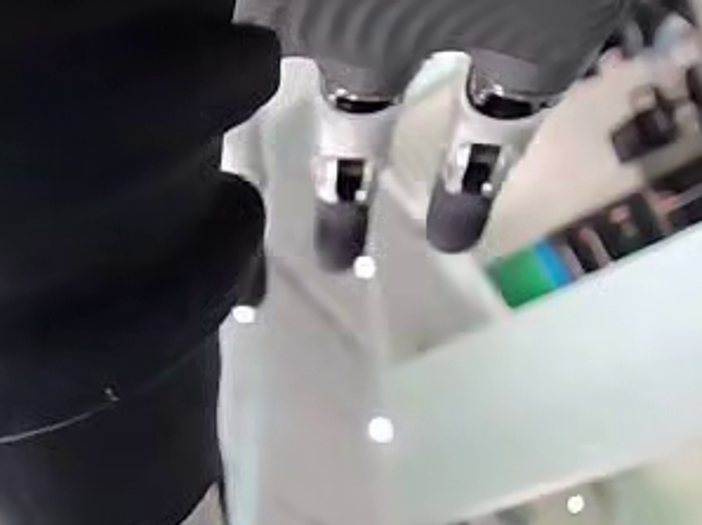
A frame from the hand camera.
<question>At what distance from the camera does the spot at pixel (x=93, y=196) appear? Measure in cm.</question>
<answer>about 5.7 centimetres</answer>
<question>Please tell me the depth of the spot at pixel (x=90, y=512) as seen from the camera. Measure in cm.</question>
<answer>about 10.9 centimetres</answer>
<question>Estimate depth: the spot at pixel (x=76, y=497). Measure in cm.</question>
<answer>about 10.6 centimetres</answer>
<question>How far away does the spot at pixel (x=43, y=401) sit from the point where this was shot? Measure in cm.</question>
<answer>about 6.2 centimetres</answer>
<question>What's the distance to the spot at pixel (x=213, y=241) from the camera position? Measure in cm.</question>
<answer>about 9.9 centimetres</answer>
<question>I'd like the distance from the camera to the spot at pixel (x=17, y=460). Measure in cm.</question>
<answer>about 7.5 centimetres</answer>
